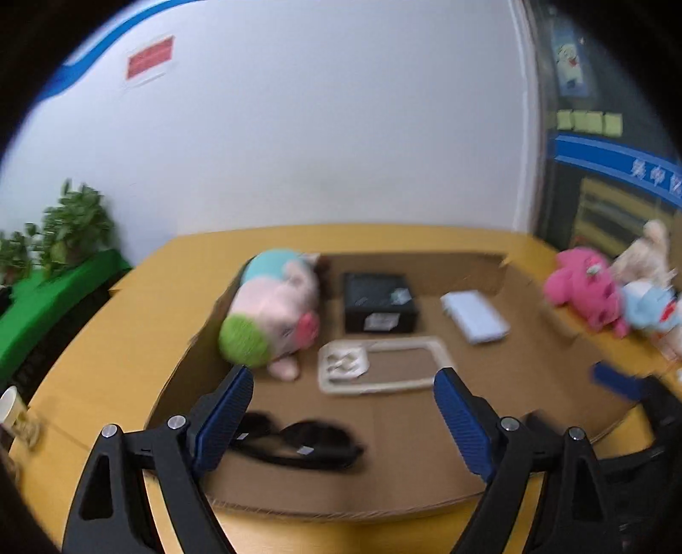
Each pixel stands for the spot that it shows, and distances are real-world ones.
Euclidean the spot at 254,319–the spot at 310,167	652 mm
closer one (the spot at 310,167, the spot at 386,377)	the spot at 386,377
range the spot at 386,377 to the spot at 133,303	527 mm
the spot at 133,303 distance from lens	435 mm
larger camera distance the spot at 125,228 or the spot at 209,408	the spot at 125,228
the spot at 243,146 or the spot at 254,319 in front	the spot at 254,319
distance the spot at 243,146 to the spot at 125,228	621 mm
